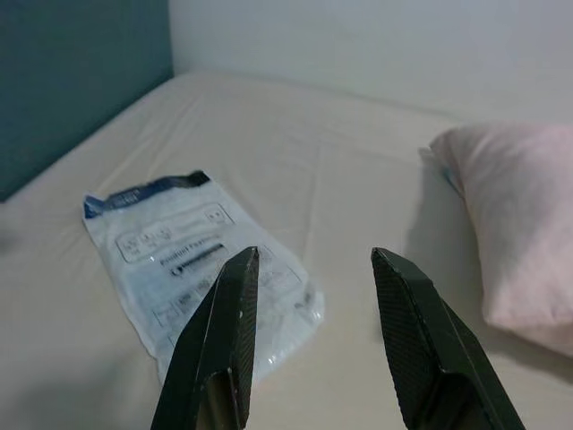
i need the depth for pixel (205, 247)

0.429 m

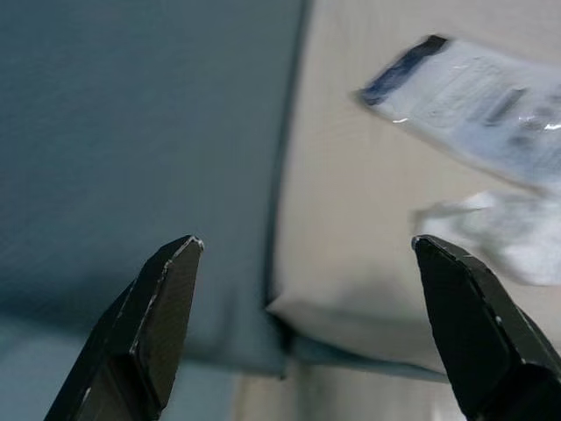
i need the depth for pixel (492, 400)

0.072 m

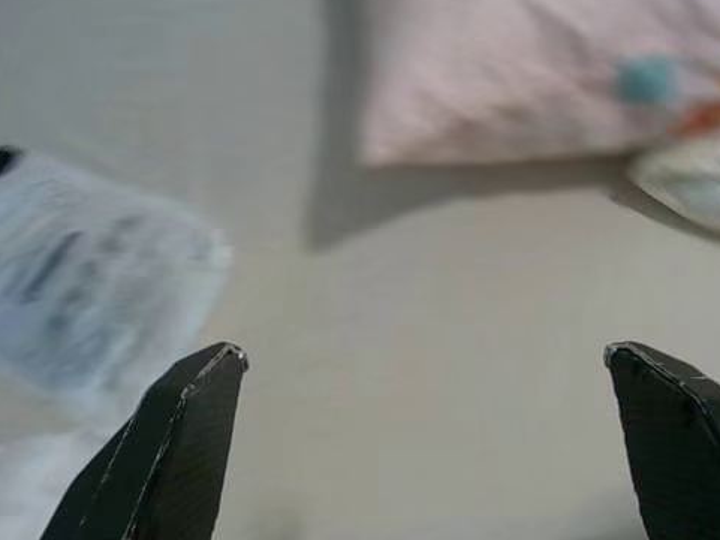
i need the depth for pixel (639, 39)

0.356 m

